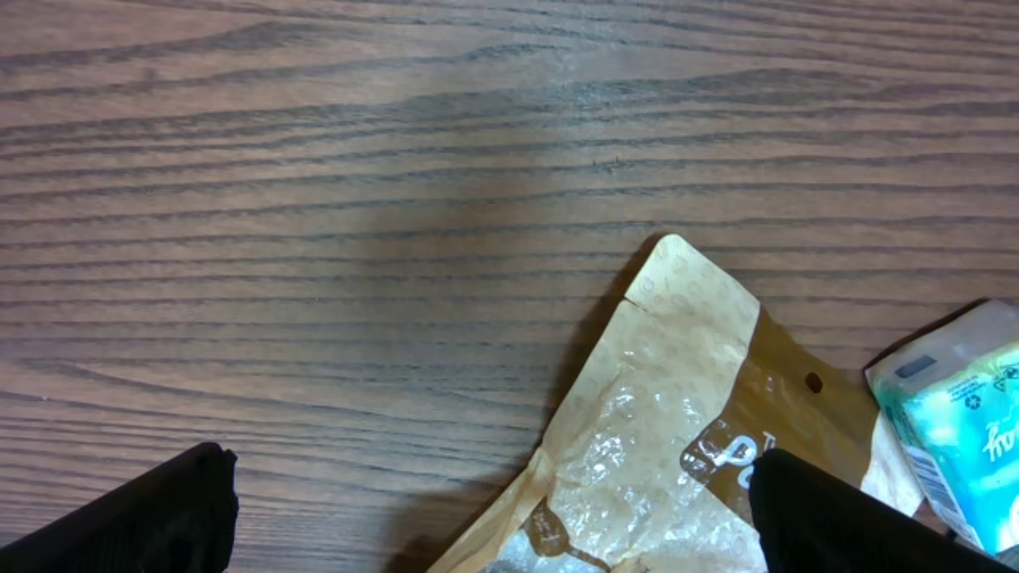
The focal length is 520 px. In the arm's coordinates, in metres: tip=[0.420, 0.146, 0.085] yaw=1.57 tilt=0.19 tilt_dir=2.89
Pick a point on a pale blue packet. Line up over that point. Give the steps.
Pale blue packet: at (943, 382)
Spot straight below the gripper: (494, 321)
Gap right in the picture ≈ 0.143 m
Gap up in the picture ≈ -0.014 m
Picture right, in the arm's axes = (cos(yaw), sin(yaw)) = (cos(1.57), sin(1.57)) = (0.001, 1.000)
Picture up, in the arm's axes = (-sin(yaw), cos(yaw)) = (-1.000, 0.001)
Move = gap right * picture right + gap up * picture up = 0.143 * (0.001, 1.000) + (-0.014) * (-1.000, 0.001) = (0.014, 0.143) m
Goal = tip + move = (0.420, 0.146) + (0.014, 0.143) = (0.434, 0.289) m
Length of the move = sqrt(0.014^2 + 0.143^2) = 0.144 m
Lined up to begin with (within 0.02 m)? 0.144 >= 0.02, so no
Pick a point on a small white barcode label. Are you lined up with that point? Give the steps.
Small white barcode label: at (925, 467)
Spot straight below the gripper: (494, 321)
Gap right in the picture ≈ 0.151 m
Gap up in the picture ≈ -0.049 m
Picture right, in the arm's axes = (cos(yaw), sin(yaw)) = (cos(1.57), sin(1.57)) = (0.001, 1.000)
Picture up, in the arm's axes = (-sin(yaw), cos(yaw)) = (-1.000, 0.001)
Move = gap right * picture right + gap up * picture up = 0.151 * (0.001, 1.000) + (-0.049) * (-1.000, 0.001) = (0.049, 0.151) m
Goal = tip + move = (0.420, 0.146) + (0.049, 0.151) = (0.469, 0.297) m
Length of the move = sqrt(0.049^2 + 0.151^2) = 0.159 m
Lined up (within 0.02 m)? 0.159 >= 0.02, so no
